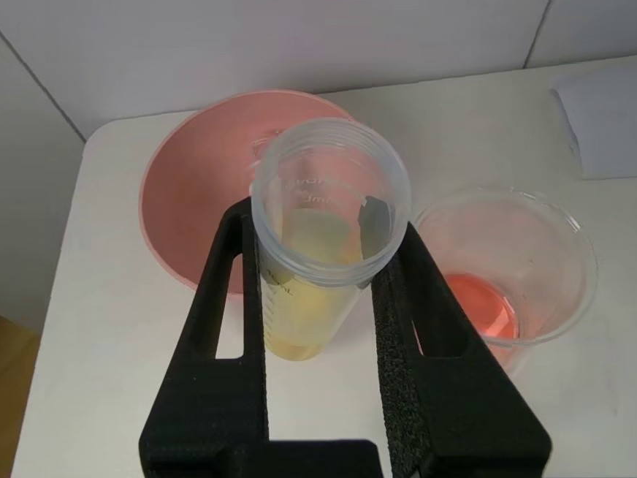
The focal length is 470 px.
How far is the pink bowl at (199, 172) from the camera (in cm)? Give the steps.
Physical size ≈ 14.1 cm
Edges: (149, 247), (292, 91)
Apparent size = √((292 − 149)² + (247 − 91)²) = 212 px
Depth = focal length × physical size ÷ apparent size = 470 × 14.1 ÷ 212 = 31.3 cm
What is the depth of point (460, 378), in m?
0.07
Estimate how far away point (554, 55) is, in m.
0.38
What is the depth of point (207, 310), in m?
0.09
